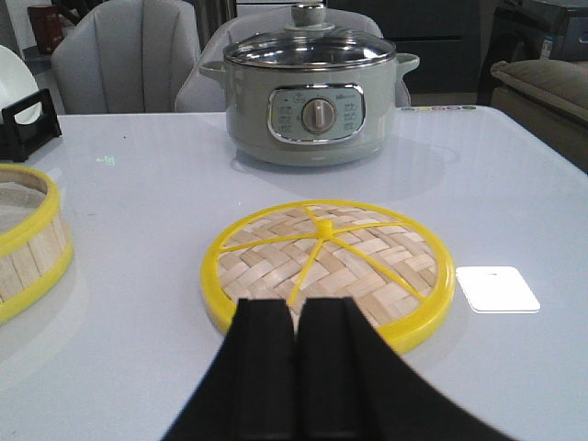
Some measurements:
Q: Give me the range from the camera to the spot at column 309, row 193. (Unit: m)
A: About 0.558m
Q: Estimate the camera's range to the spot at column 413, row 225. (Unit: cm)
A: About 44.0cm
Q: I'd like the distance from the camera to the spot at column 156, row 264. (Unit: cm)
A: About 43.6cm
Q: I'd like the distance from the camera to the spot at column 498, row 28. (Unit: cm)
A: About 203.6cm
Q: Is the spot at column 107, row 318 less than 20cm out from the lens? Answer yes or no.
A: No
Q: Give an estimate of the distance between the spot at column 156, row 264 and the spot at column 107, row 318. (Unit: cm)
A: About 7.7cm
